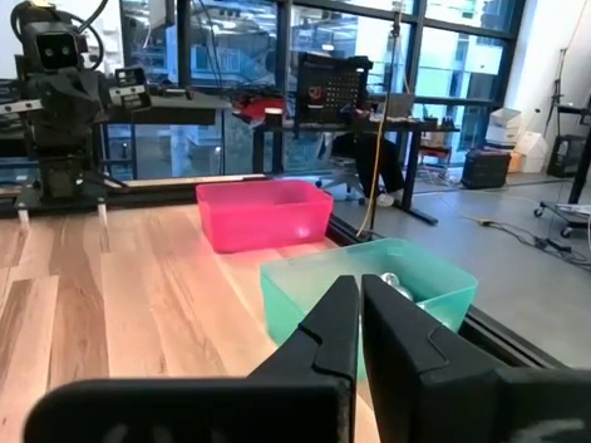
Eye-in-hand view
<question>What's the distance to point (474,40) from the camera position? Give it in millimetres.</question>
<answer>Around 4611 millimetres.</answer>
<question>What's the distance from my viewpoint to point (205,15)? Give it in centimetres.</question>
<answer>The depth is 346.3 centimetres.</answer>
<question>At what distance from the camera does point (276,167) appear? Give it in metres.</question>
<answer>Somewhere near 3.818 metres.</answer>
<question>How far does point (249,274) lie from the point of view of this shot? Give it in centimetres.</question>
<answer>About 51.9 centimetres.</answer>
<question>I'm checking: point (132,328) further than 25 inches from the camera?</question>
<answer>no</answer>
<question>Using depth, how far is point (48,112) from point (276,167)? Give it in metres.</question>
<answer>3.352 metres or so.</answer>
